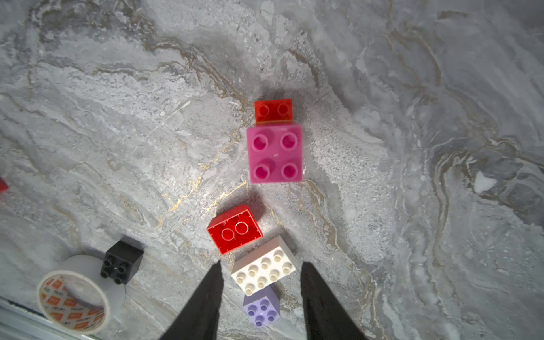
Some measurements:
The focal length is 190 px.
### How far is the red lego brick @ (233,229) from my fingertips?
Around 100 mm to the red lego brick @ (233,229).

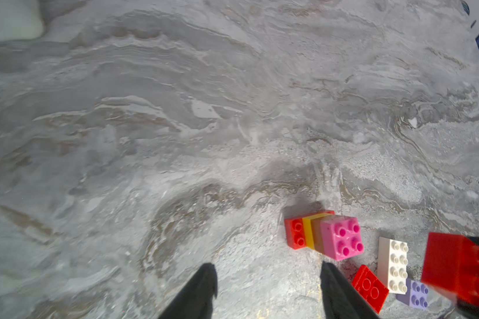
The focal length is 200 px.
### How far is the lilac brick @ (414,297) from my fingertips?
Around 291 mm to the lilac brick @ (414,297).

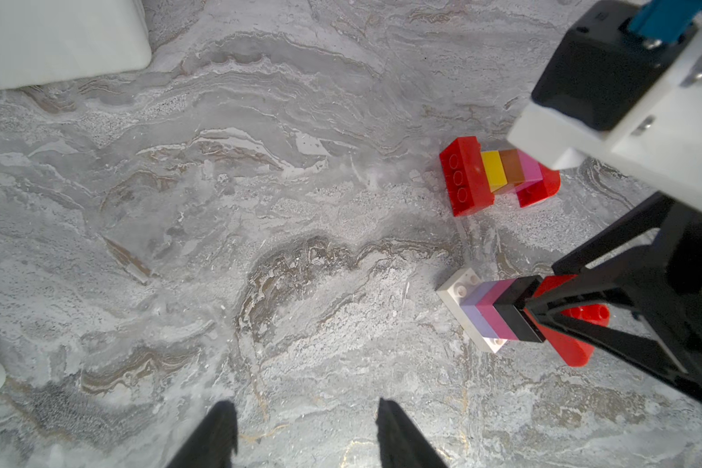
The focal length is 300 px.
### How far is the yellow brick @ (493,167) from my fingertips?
Around 277 mm to the yellow brick @ (493,167).

